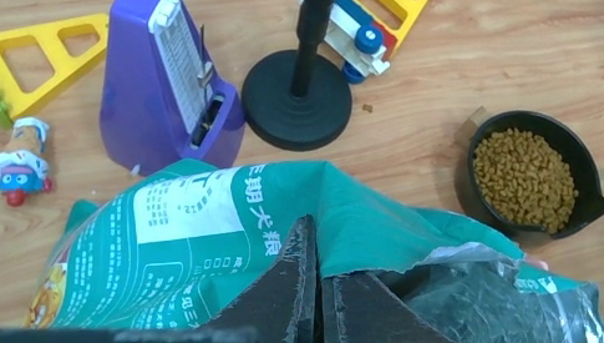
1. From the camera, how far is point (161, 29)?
33.9 centimeters
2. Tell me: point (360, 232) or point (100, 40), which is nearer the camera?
point (360, 232)
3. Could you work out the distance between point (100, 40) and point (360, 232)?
48.4 centimeters
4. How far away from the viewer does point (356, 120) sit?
54.2 centimeters
